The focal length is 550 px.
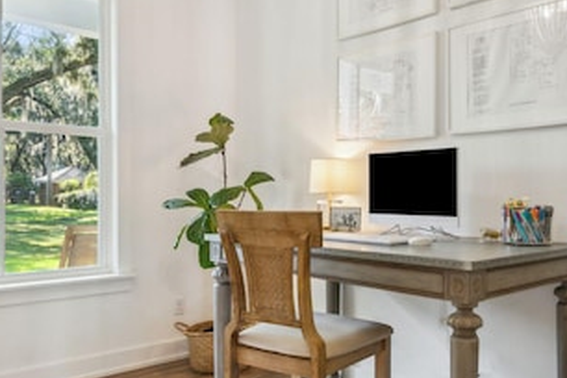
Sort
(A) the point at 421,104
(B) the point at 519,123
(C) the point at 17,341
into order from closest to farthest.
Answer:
1. (B) the point at 519,123
2. (A) the point at 421,104
3. (C) the point at 17,341

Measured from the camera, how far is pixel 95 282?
11.2 ft

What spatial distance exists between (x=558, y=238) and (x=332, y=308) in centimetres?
130

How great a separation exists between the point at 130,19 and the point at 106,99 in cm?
51

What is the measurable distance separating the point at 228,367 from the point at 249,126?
84.9 inches

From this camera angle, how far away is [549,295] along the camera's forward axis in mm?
2118

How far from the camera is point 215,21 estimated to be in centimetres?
391

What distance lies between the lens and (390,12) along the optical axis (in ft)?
9.11

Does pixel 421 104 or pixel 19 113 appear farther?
pixel 19 113

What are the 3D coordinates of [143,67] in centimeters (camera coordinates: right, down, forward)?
(-85, -76, 362)

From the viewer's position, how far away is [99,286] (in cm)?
344

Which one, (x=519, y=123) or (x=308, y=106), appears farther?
(x=308, y=106)

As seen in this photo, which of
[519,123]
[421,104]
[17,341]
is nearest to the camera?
[519,123]

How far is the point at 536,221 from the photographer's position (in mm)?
1949

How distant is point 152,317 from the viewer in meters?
3.63

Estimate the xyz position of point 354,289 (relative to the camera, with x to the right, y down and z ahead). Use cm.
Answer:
(41, 57, 304)

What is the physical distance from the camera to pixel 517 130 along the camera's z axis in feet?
7.30

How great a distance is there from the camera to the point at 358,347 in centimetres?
190

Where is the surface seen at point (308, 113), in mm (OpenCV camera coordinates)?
(169, -450, 3329)

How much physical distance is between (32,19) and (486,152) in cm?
262

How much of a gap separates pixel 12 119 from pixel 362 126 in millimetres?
1925

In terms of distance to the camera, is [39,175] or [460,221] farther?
[39,175]

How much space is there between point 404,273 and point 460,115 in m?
0.98
